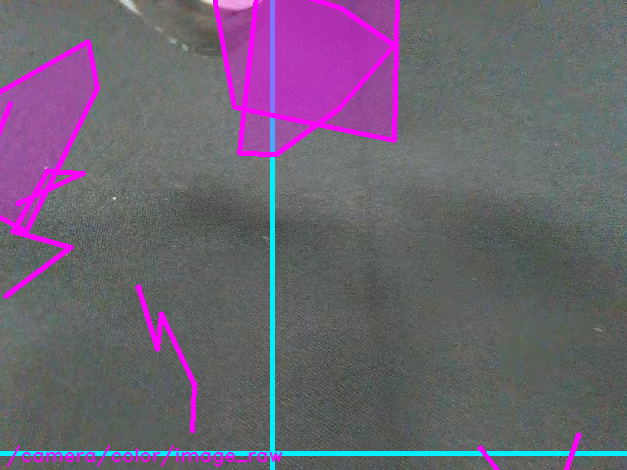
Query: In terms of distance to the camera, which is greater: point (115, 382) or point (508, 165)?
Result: point (508, 165)
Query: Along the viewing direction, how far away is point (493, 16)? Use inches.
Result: 10.1in
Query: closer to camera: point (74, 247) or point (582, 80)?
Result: point (74, 247)
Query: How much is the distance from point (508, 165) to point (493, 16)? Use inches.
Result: 3.2in
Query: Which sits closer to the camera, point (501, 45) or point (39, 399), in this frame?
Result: point (39, 399)
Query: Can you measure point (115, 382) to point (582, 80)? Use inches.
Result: 8.1in
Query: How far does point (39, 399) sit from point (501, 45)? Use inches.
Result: 8.2in
